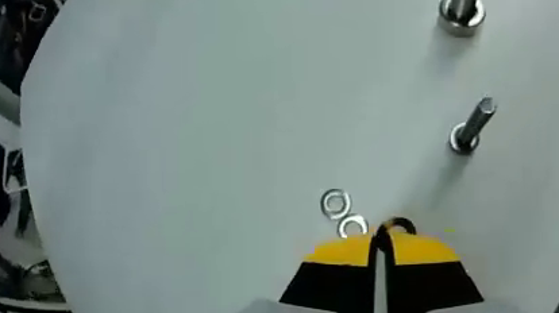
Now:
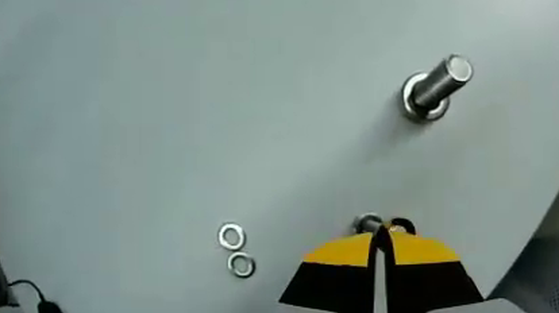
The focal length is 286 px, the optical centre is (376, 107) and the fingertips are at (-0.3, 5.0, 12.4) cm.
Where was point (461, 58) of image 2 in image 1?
out of view
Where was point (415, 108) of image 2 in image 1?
[456, 21]
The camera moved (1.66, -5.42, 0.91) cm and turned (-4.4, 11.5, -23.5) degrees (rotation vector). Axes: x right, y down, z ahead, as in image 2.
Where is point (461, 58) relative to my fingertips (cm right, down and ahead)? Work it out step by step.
Same point in image 1: out of view, so can't triangulate
Estimated depth ≈ 15.8 cm
Right of the camera ≈ 4.9 cm
Down from the camera ≈ -2.8 cm
From the fingertips = (right, down, depth) - fingertips = (4.9, -2.8, 15.8) - (-0.3, 5.0, 12.4) = (5.2, -7.8, 3.4) cm
If I closed now, would that point be between the fingertips? no
